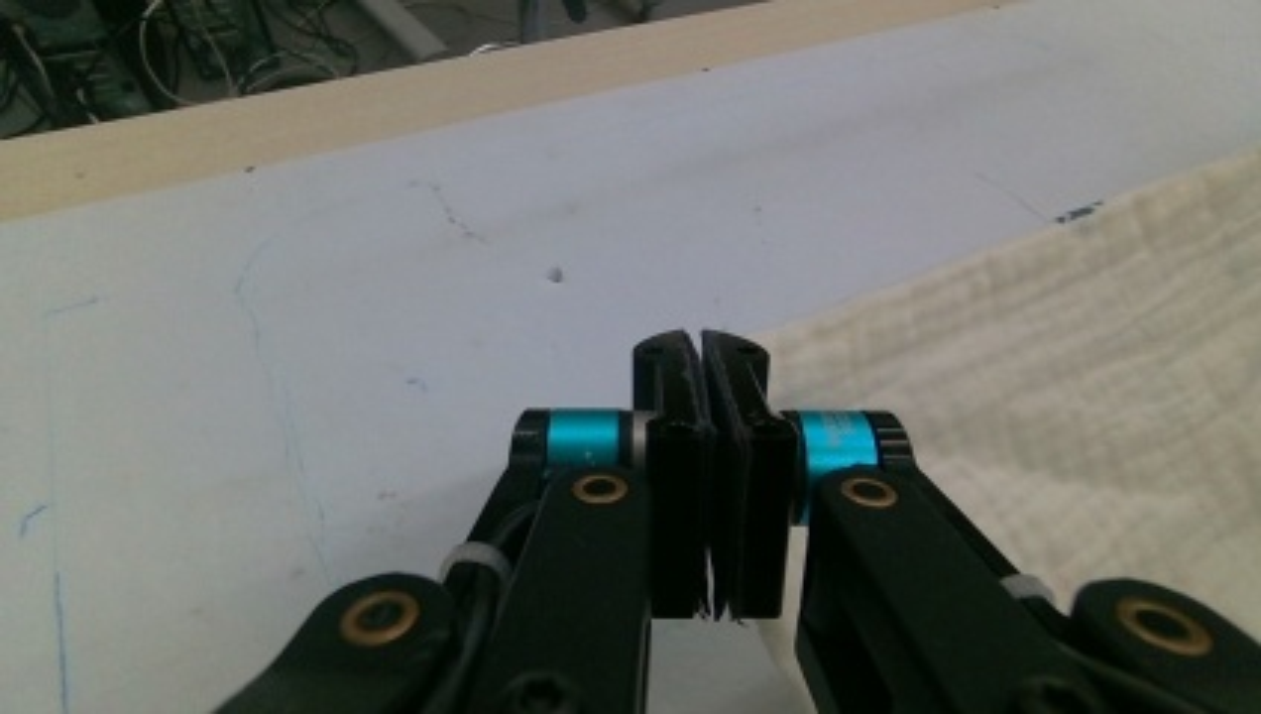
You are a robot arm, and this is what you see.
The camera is 159 millimeters above the tabletop.
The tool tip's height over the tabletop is 66 millimeters.
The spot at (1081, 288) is 0 millimeters above the tabletop.
